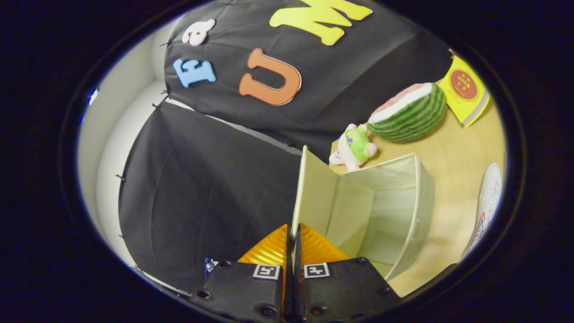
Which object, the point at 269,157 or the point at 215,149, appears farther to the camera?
the point at 269,157

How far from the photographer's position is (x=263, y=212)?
800 mm

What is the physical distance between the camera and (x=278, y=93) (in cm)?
62.3

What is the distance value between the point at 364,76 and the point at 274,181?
818mm

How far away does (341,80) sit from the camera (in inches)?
18.31

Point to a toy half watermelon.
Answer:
[410, 111]

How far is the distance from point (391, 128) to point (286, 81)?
49.0 centimetres

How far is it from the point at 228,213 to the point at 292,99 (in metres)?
0.764

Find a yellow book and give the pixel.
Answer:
(464, 91)

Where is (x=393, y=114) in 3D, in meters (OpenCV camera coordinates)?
(0.264, -0.145, 0.279)

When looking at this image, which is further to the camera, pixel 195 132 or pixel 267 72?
pixel 195 132

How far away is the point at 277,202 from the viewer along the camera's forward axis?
85.8cm

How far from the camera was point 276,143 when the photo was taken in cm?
103.4

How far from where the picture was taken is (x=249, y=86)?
24.35 inches

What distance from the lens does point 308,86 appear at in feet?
1.791

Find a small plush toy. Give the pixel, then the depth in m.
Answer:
[354,148], 0.454 m

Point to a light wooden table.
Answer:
[453,156]

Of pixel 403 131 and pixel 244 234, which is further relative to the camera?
pixel 244 234

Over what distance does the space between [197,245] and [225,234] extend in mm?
198

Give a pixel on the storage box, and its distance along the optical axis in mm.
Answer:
[404, 198], 271 mm

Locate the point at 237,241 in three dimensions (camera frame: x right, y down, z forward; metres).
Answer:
(-0.301, 0.503, 0.660)

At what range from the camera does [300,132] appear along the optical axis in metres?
0.876
